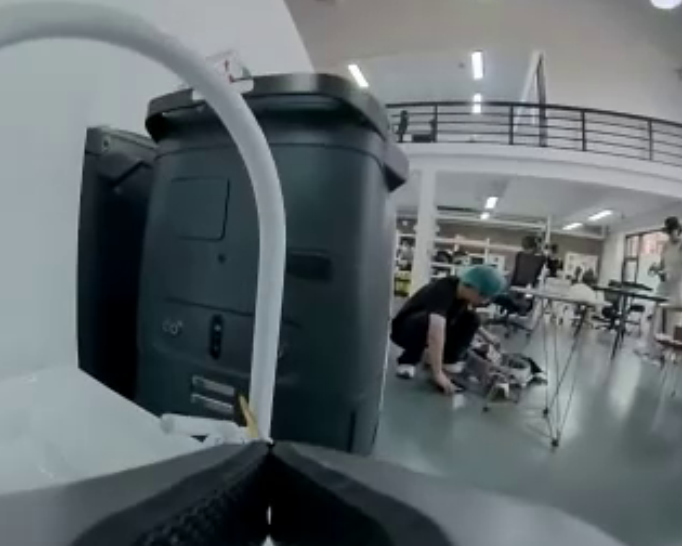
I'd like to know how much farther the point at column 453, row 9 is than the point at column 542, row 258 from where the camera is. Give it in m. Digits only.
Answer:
1.08
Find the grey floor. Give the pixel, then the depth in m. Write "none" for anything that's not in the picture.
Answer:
column 470, row 449, 1.32 m
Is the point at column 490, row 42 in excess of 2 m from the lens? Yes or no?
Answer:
yes
